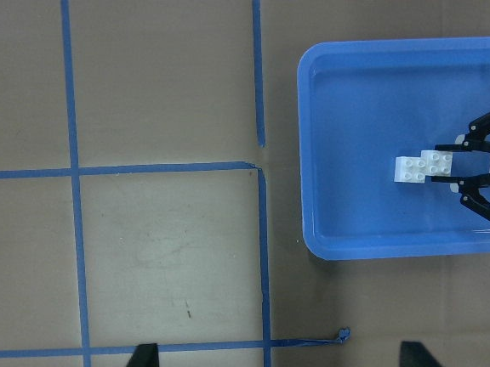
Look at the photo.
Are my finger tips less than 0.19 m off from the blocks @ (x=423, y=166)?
No
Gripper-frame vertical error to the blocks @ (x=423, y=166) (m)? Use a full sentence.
The up/down offset of the blocks @ (x=423, y=166) from the tool axis, in the gripper's own frame, is 0.070 m up.
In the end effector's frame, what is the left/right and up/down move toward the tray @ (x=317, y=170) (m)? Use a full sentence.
Getting the TCP in line with the tray @ (x=317, y=170) takes 0.075 m right and 0.065 m up.
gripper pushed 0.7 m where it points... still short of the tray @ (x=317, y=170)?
No
